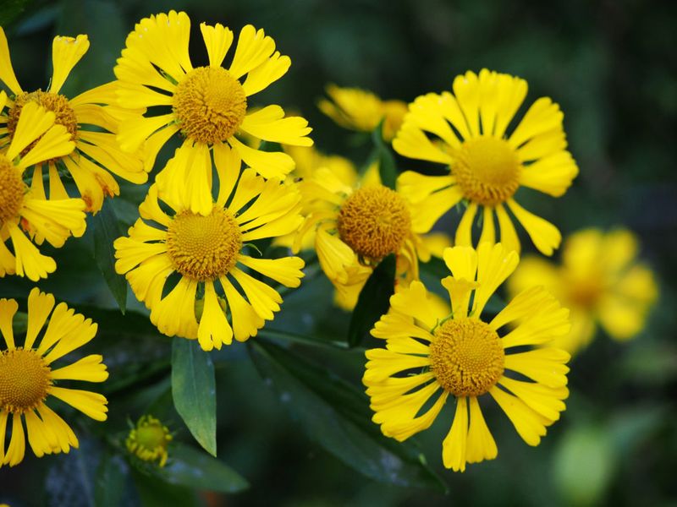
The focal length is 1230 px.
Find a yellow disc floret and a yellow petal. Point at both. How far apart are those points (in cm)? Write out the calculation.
Yellow disc floret: pixel (466, 357), depth ~ 25.0 cm
Yellow petal: pixel (66, 57), depth ~ 24.6 cm
Difference in the image plane ~ 10.0 cm
Depth difference = 25.0 - 24.6 = 0.4 cm
Straight-line distance = sqrt(difference in the image plane**2 + depth difference**2) = sqrt(10.0**2 + 0.4**2) = 10.0 cm
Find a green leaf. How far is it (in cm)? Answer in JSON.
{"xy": [341, 420], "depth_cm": 26.8}
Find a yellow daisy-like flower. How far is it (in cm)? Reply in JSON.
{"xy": [468, 357], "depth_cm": 25.0}
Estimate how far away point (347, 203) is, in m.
0.27
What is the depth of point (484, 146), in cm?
28.2
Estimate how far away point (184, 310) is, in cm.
23.7
